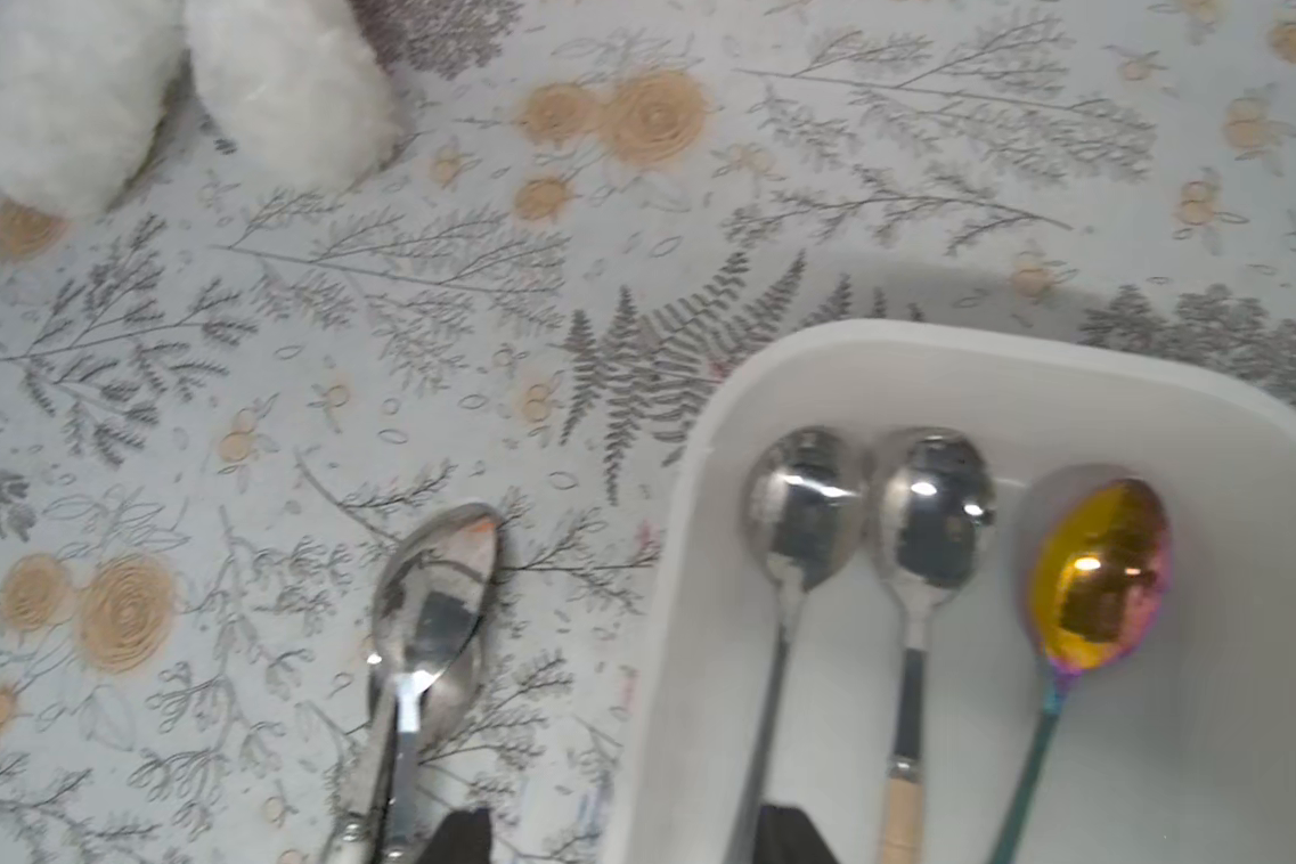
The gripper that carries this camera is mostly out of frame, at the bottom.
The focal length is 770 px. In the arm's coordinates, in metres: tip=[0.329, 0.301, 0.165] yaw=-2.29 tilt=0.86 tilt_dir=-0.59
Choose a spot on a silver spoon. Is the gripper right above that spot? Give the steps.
Silver spoon: pixel (932, 515)
Where the gripper would land: (699, 795)
Offset right in the picture: about 0.070 m
Offset up in the picture: about 0.070 m
Picture right, in the arm's axes = (cos(yaw), sin(yaw)) = (cos(-2.29), sin(-2.29)) = (-0.659, -0.752)
Picture up, in the arm's axes = (-sin(yaw), cos(yaw)) = (0.752, -0.659)
Move = offset right * picture right + offset up * picture up = 0.070 * (-0.659, -0.752) + 0.070 * (0.752, -0.659) = (0.007, -0.099) m
Target = tip + move = (0.329, 0.301) + (0.007, -0.099) = (0.336, 0.202) m
Length of the move = sqrt(0.007^2 + (-0.099)^2) = 0.099 m
Lined up (within 0.02 m)? 0.099 >= 0.02, so no
